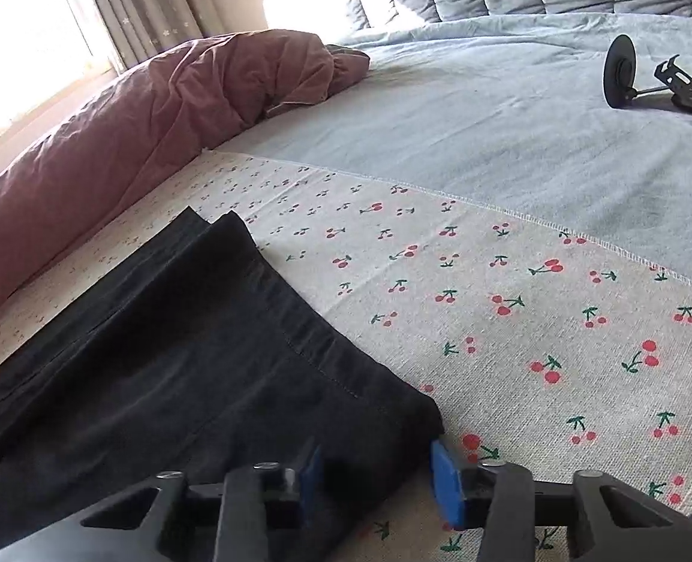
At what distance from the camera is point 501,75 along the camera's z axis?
534 millimetres

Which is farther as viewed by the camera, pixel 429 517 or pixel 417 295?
pixel 417 295

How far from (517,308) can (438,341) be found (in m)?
0.040

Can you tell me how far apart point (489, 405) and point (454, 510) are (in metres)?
0.077

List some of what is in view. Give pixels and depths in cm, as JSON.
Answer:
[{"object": "pale blue sheet", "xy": [492, 115], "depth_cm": 41.5}]

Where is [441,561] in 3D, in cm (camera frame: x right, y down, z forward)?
(2.9, 8.8, 11.8)

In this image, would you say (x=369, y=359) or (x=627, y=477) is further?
(x=369, y=359)

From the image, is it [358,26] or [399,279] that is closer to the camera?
[399,279]

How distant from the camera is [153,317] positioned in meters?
0.289

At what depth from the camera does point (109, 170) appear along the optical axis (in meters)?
0.655

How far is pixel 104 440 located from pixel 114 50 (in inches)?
95.15

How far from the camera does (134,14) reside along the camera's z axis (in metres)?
1.887

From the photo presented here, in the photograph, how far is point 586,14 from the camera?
0.560m

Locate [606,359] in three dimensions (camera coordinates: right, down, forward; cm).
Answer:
(10.3, 2.9, 15.3)

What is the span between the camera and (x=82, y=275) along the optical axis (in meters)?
0.507

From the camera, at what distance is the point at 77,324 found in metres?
0.376

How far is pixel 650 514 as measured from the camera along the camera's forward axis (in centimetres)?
5.9

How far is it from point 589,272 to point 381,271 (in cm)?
11.6
